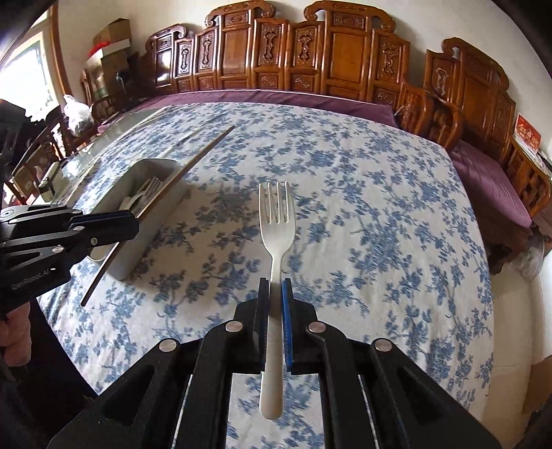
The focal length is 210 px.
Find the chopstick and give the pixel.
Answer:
(193, 162)

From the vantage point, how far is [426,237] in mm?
269

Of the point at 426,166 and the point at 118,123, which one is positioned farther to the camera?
the point at 118,123

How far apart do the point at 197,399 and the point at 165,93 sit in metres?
1.990

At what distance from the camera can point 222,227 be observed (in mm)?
293

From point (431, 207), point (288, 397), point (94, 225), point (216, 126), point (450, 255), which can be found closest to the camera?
point (94, 225)

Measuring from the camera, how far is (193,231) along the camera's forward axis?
0.291 metres

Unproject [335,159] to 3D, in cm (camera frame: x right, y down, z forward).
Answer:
(11.9, -14.5, 38.8)

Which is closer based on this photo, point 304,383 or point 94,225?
point 94,225

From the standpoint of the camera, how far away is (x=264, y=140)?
0.441 metres

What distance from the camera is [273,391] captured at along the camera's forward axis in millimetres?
77

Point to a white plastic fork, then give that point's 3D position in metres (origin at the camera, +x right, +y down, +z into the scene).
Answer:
(276, 221), at (0.001, -0.009, 0.151)

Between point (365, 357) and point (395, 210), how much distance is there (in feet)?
0.982

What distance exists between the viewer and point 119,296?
227mm

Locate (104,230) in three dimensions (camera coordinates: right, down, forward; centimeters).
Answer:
(-11.4, -0.2, 10.8)

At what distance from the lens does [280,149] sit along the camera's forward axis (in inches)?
16.23

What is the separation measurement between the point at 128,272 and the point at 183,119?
0.546 meters

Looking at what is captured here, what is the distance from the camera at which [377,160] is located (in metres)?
0.390

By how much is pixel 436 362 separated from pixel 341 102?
1126 millimetres
